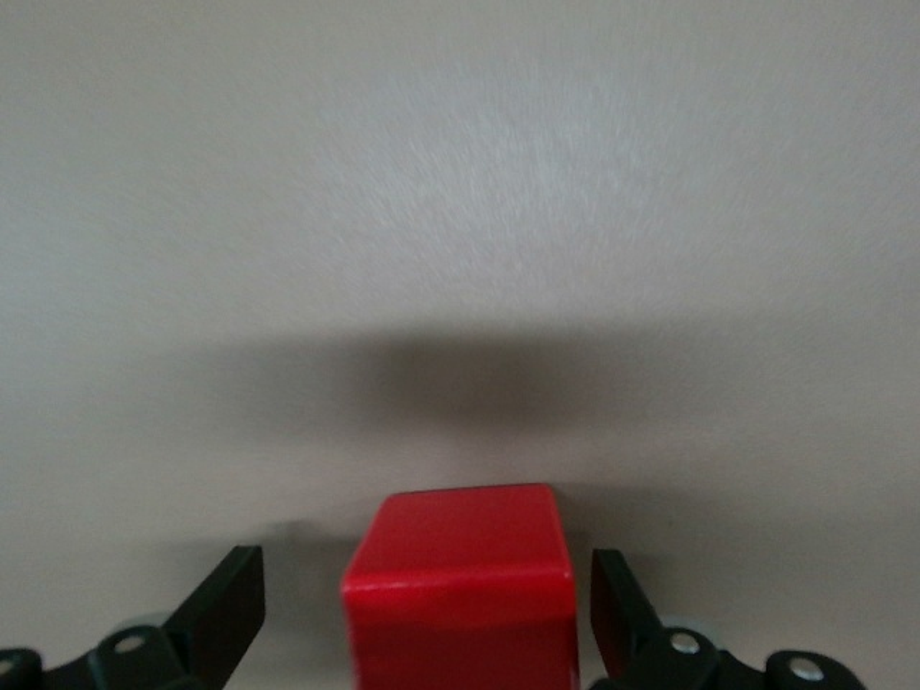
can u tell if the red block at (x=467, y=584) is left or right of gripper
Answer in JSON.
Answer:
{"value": "right"}
